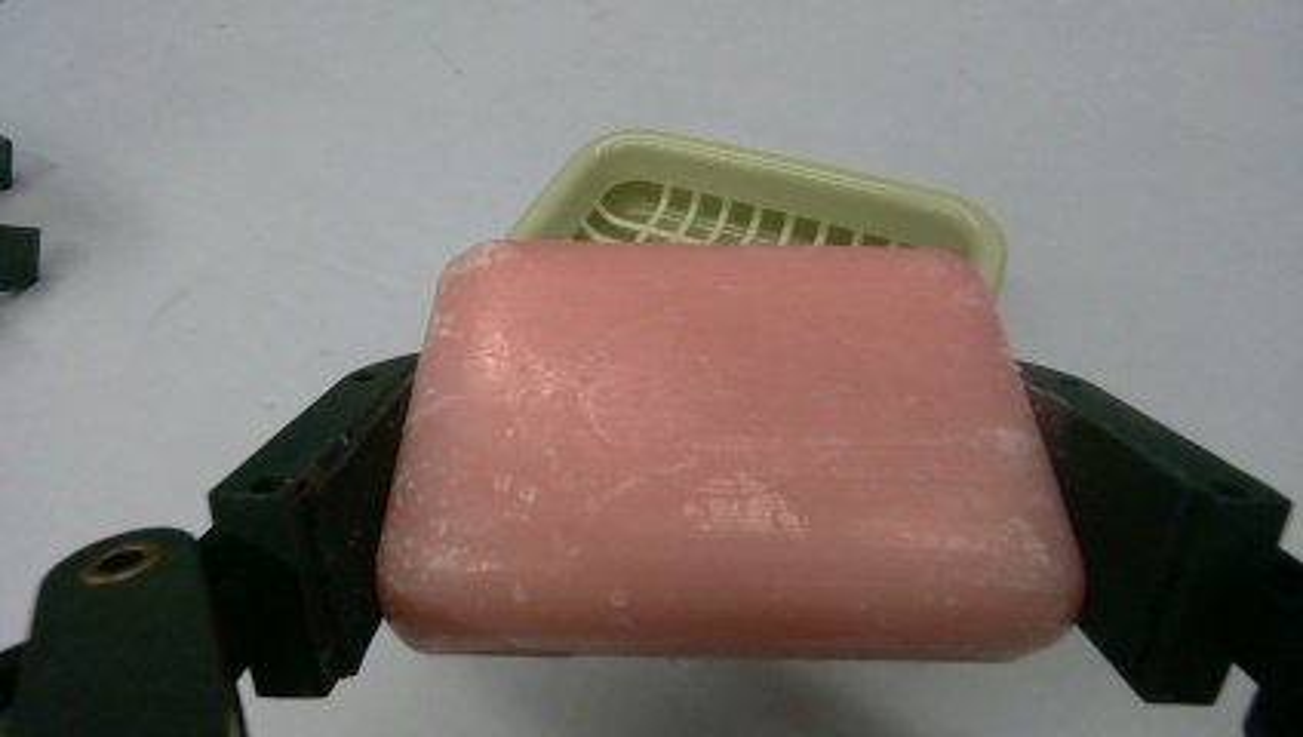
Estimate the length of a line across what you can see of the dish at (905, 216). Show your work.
Real size ≈ 11.9 cm
Opposite edges: (554, 181), (1000, 232)
Apparent size = √((1000 - 554)² + (232 - 181)²) = 449 px
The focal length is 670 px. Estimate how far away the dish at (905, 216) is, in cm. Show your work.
Distance from the camera = focal length · real size / apparent size = 670 · 11.9 / 449 = 17.8 cm
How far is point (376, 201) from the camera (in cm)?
24.8
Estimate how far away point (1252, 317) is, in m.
0.18
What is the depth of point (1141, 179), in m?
0.21
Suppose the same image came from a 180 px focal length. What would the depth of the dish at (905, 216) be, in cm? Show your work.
Distance from the camera = focal length · real size / apparent size = 180 · 11.9 / 449 = 4.8 cm
